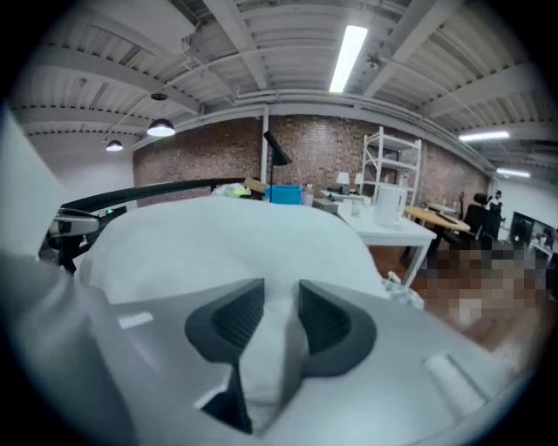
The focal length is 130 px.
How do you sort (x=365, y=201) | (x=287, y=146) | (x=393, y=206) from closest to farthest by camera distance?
(x=393, y=206), (x=365, y=201), (x=287, y=146)

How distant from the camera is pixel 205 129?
279.3 cm

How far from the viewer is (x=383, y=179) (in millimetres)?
2408

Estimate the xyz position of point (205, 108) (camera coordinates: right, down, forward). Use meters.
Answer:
(-2.046, -2.963, 2.678)

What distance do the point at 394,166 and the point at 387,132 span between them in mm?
852

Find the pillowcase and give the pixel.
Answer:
(227, 240)

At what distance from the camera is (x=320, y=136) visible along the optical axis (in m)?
2.466

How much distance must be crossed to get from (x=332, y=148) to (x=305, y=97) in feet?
3.822

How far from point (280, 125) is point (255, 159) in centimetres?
94.2

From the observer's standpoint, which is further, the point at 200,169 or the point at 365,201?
the point at 200,169

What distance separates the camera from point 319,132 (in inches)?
96.32

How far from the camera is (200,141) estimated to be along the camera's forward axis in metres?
2.906

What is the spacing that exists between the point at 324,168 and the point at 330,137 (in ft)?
2.277

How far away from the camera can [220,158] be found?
9.672ft

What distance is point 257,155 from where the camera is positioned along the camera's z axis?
279.2 cm

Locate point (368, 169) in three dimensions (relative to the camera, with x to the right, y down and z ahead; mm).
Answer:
(1898, -1032, 2448)

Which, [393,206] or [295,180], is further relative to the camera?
[295,180]

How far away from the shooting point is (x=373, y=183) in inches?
82.49
